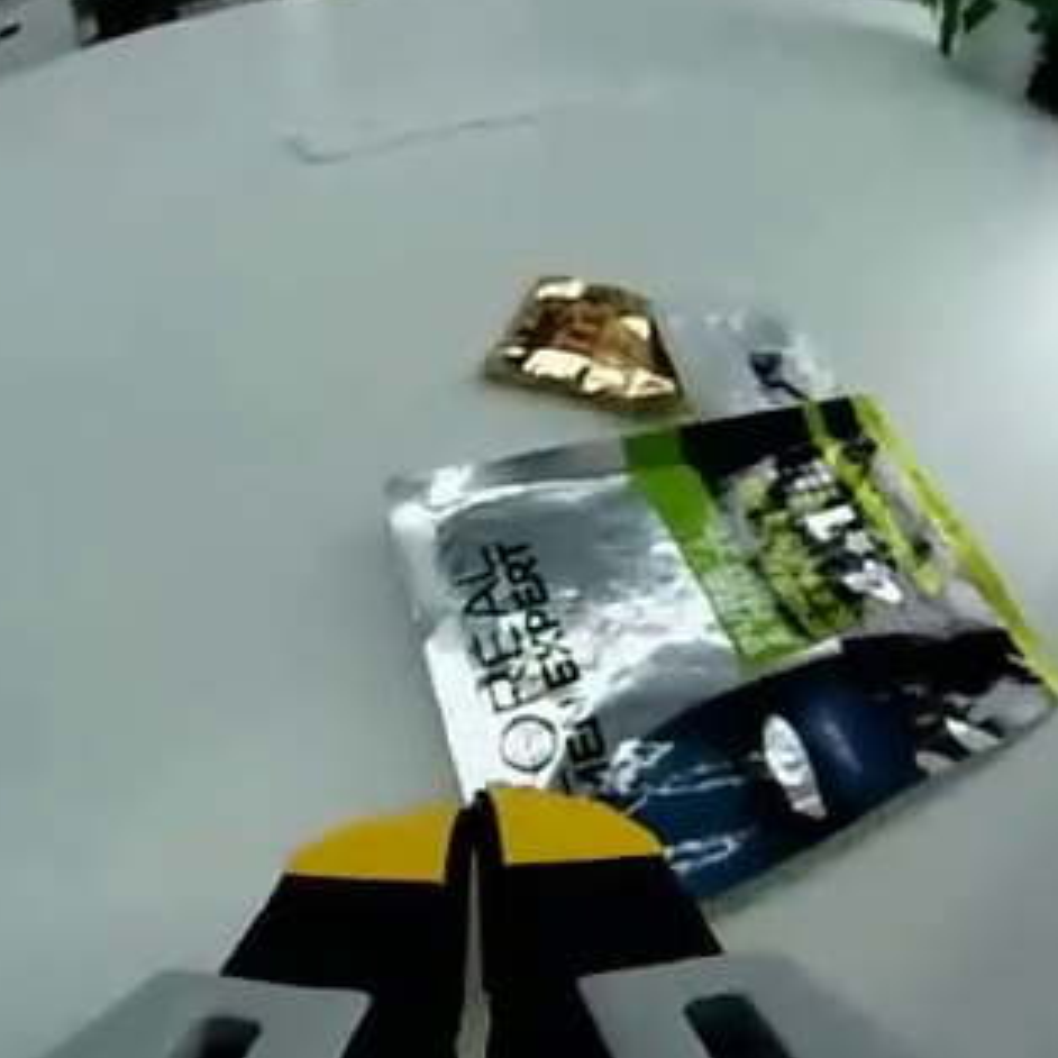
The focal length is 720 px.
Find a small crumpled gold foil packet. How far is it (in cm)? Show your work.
Location: (584, 341)
Edge pixels: (512, 323), (673, 360)
Apparent size = sqrt((673 - 512)^2 + (360 - 323)^2) = 165 px
Real size ≈ 5.5 cm
Depth = focal length * real size / apparent size = 720 * 5.5 / 165 = 24.0 cm
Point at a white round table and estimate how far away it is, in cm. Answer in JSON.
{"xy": [28, 496], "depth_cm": 19.3}
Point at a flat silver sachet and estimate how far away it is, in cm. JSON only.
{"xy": [716, 638], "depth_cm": 15.0}
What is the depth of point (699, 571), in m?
0.163
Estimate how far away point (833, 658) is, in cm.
14.4
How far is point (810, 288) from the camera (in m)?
0.255
